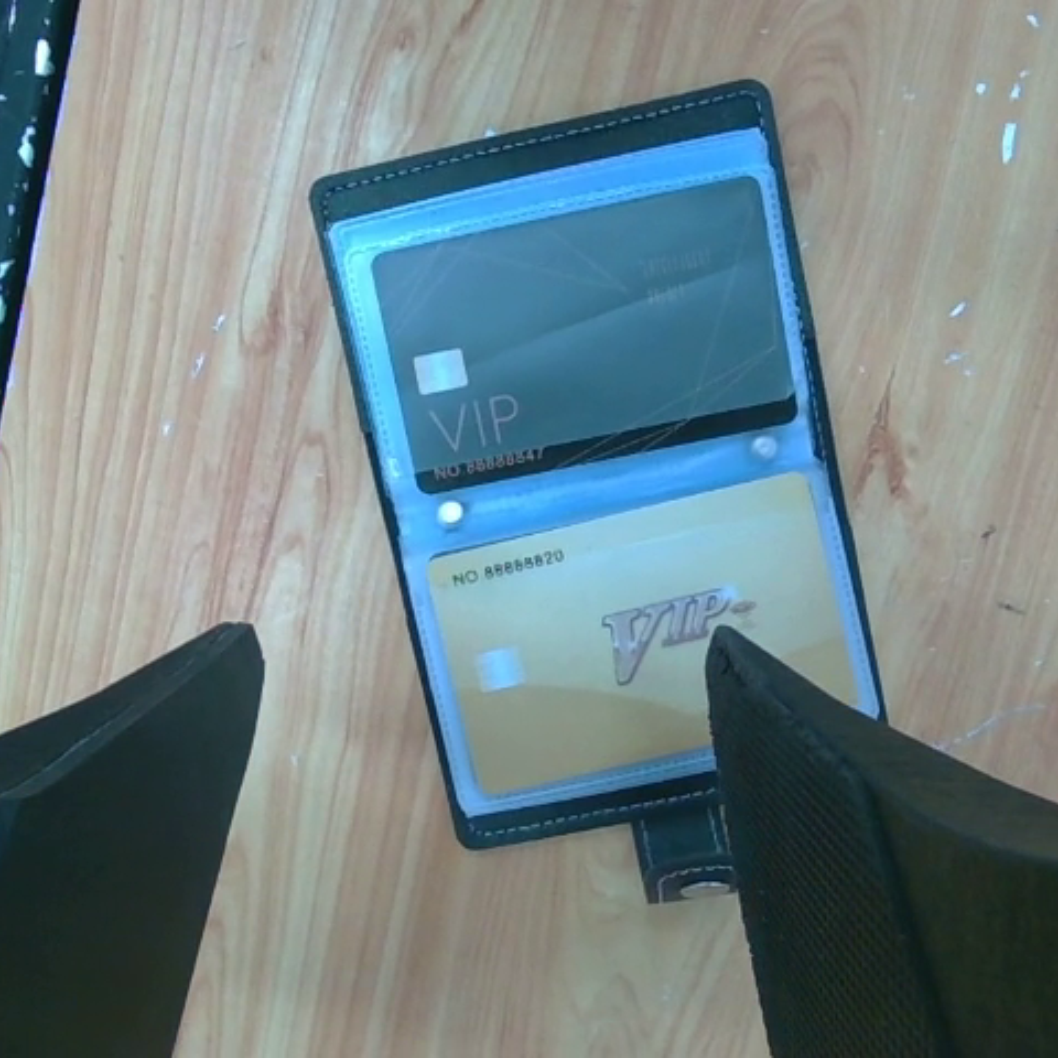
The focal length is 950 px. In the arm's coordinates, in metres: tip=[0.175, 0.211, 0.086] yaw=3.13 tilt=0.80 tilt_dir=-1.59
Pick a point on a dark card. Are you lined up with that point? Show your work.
Dark card: pixel (585, 325)
Going straight down, the gripper lands at: (480, 594)
Gap right in the picture ≈ 0.022 m
Gap up in the picture ≈ 0.058 m
Picture right, in the arm's axes = (cos(yaw), sin(yaw)) = (cos(3.13), sin(3.13)) = (-1.000, 0.012)
Picture up, in the arm's axes = (-sin(yaw), cos(yaw)) = (-0.012, -1.000)
Move = gap right * picture right + gap up * picture up = 0.022 * (-1.000, 0.012) + 0.058 * (-0.012, -1.000) = (-0.023, -0.058) m
New position = tip + move = (0.175, 0.211) + (-0.023, -0.058) = (0.152, 0.153) m
Distance to move = sqrt((-0.023)^2 + (-0.058)^2) = 0.062 m
Lined up (within 0.02 m)? 0.062 >= 0.02, so no
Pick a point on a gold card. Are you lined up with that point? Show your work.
Gold card: pixel (578, 607)
Going straight down, the gripper lands at: (480, 594)
Gap right in the picture ≈ 0.021 m
Gap up in the picture ≈ -0.003 m
Picture right, in the arm's axes = (cos(yaw), sin(yaw)) = (cos(3.13), sin(3.13)) = (-1.000, 0.012)
Picture up, in the arm's axes = (-sin(yaw), cos(yaw)) = (-0.012, -1.000)
Move = gap right * picture right + gap up * picture up = 0.021 * (-1.000, 0.012) + (-0.003) * (-0.012, -1.000) = (-0.021, 0.003) m
New position = tip + move = (0.175, 0.211) + (-0.021, 0.003) = (0.154, 0.214) m
Distance to move = sqrt((-0.021)^2 + 0.003^2) = 0.021 m
Lined up (within 0.02 m)? 0.021 >= 0.02, so no
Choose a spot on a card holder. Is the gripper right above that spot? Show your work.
Card holder: pixel (567, 270)
Going straight down, the gripper lands at: (480, 594)
Gap right in the picture ≈ 0.018 m
Gap up in the picture ≈ 0.070 m
Picture right, in the arm's axes = (cos(yaw), sin(yaw)) = (cos(3.13), sin(3.13)) = (-1.000, 0.012)
Picture up, in the arm's axes = (-sin(yaw), cos(yaw)) = (-0.012, -1.000)
Move = gap right * picture right + gap up * picture up = 0.018 * (-1.000, 0.012) + 0.070 * (-0.012, -1.000) = (-0.019, -0.070) m
New position = tip + move = (0.175, 0.211) + (-0.019, -0.070) = (0.156, 0.141) m
Distance to move = sqrt((-0.019)^2 + (-0.070)^2) = 0.073 m
Lined up (within 0.02 m)? 0.073 >= 0.02, so no
